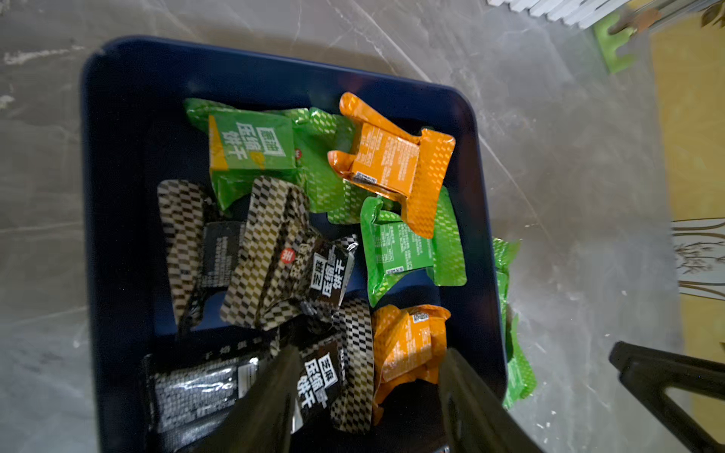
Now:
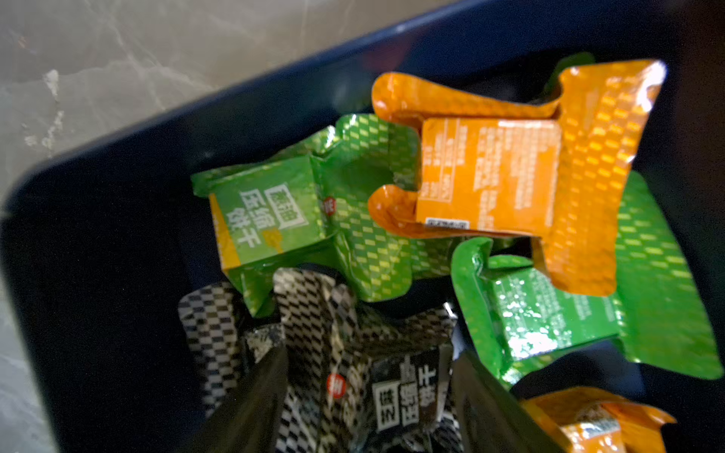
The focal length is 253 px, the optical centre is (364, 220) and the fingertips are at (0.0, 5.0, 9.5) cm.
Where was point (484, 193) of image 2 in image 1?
[385, 167]
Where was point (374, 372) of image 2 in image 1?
[316, 248]
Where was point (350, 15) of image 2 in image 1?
[324, 54]
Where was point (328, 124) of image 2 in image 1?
[304, 106]
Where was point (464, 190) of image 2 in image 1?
[377, 163]
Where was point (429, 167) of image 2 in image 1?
[362, 146]
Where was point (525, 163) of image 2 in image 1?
[404, 159]
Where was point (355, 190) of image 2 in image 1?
[313, 152]
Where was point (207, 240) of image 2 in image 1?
[177, 149]
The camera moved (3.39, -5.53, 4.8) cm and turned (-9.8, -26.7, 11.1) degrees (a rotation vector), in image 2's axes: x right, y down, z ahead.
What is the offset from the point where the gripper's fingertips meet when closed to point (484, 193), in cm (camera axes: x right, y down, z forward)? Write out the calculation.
Same point in image 1: (385, 167)
Lens distortion: small
With the camera's turn undone = (385, 167) rotated by (9.8, 26.7, -11.1) degrees = (505, 89)
Parallax in y = 89 - 193 = -104 px
Pixels from centre = 89 - 220 = -131 px
Depth = (focal length * move down - pixels from centre * move ahead) / parallax = (253 * (-5.53) - (-131) * 4.8) / (-104) = (-1399.09 - (-628.8)) / (-104) = -770.29 / (-104) = 7.4 cm
Right of the camera = (x - centre x) * depth / focal length = (484 - 364) * 7.4 / 253 = 3.5 cm
Down from the camera = (y - centre y) * depth / focal length = (193 - 220) * 7.4 / 253 = -0.8 cm
Offset = (right, down, depth) - fingertips = (3.5, -0.8, 7.4) - (0.0, 5.0, 9.5) = (3.5, -5.8, -2.1) cm
Between the fingers? no
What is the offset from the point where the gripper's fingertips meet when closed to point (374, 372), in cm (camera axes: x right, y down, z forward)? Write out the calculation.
Same point in image 1: (316, 248)
Lens distortion: small
With the camera's turn undone = (316, 248) rotated by (9.8, 26.7, -11.1) degrees = (438, 201)
Parallax in y = 201 - 372 = -171 px
Pixels from centre = 201 - 220 = -19 px
Depth = (focal length * move down - pixels from centre * move ahead) / parallax = (253 * (-5.53) - (-19) * 4.8) / (-171) = (-1399.09 - (-91.2)) / (-171) = -1307.89 / (-171) = 7.6 cm
Right of the camera ~ 0.3 cm
Down from the camera ~ 4.3 cm
Offset = (right, down, depth) - fingertips = (0.3, 4.3, 7.6) - (0.0, 5.0, 9.5) = (0.3, -0.7, -1.9) cm
Between the fingers? maybe
